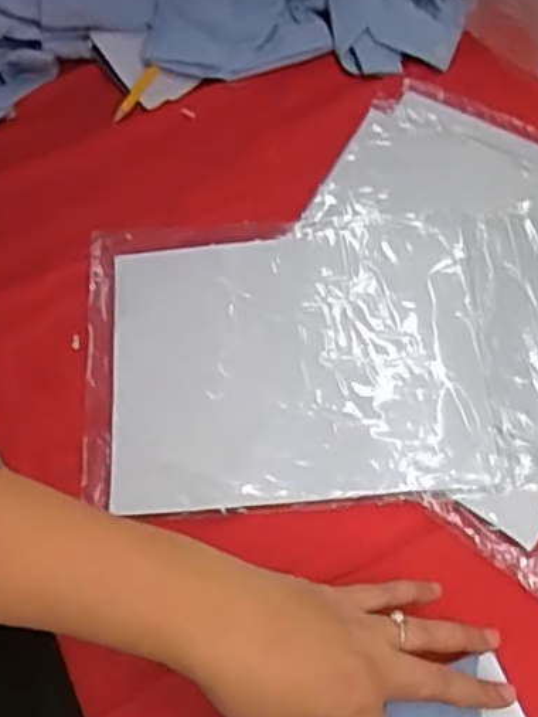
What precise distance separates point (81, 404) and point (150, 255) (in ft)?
0.421

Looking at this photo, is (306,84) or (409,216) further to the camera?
(306,84)

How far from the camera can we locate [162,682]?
0.511 meters

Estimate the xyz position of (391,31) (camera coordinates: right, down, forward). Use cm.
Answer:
(10.2, -26.4, 71.0)

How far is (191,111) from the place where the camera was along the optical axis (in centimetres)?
70.6

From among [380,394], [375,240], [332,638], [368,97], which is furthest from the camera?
[368,97]

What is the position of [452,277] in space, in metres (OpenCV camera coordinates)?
(0.134, -0.058, 0.605)

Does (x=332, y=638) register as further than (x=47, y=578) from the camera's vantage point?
Yes

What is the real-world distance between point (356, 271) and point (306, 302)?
0.044 metres

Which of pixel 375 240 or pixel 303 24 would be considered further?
pixel 303 24

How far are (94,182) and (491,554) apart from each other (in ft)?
1.360

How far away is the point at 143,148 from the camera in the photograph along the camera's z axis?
2.269ft

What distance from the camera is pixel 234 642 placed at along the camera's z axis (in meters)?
0.375

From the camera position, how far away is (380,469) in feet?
1.780

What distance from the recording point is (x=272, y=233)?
64.4 centimetres

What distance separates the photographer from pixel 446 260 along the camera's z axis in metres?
0.611

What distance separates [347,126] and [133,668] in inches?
17.23

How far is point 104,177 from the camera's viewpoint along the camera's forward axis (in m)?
0.678

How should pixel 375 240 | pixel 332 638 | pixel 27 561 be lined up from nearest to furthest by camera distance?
pixel 27 561
pixel 332 638
pixel 375 240

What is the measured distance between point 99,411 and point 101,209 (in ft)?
0.561

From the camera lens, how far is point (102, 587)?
0.358 meters

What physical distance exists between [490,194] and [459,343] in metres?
0.129

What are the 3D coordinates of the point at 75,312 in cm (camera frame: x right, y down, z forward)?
(-13.9, -3.1, 62.9)
